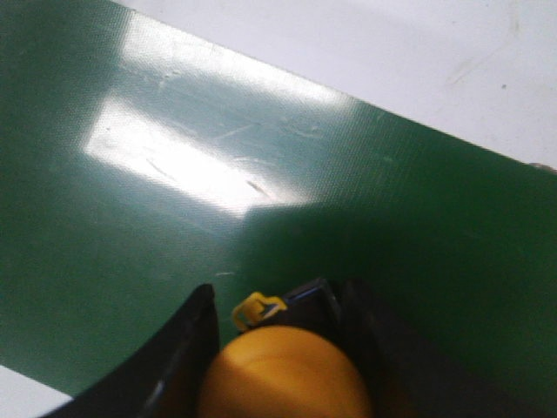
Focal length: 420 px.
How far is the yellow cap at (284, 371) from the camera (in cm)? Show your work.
Real size ≈ 3.1 cm
Edge pixels: (208, 371), (357, 371)
Size in the image = 357 - 208 = 149 px
Distance = focal length * real size / size in the image = 420 * 3.1 / 149 = 8.7 cm
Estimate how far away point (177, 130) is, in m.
0.161
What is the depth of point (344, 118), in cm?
15.8
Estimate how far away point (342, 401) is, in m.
0.082
